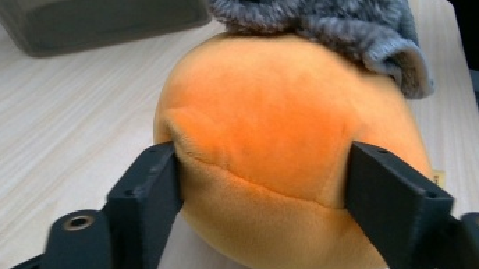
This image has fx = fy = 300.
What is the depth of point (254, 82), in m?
0.093
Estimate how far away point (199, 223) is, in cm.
9.9
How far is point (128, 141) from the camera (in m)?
0.217
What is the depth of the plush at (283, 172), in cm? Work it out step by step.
True size ≈ 7.7 cm
Endpoints: (251, 267), (326, 47)
Size in pixels = √((326 - 251)² + (267 - 47)²) = 232 px
Distance = focal length × true size / size in pixels = 300 × 7.7 / 232 = 10.0 cm
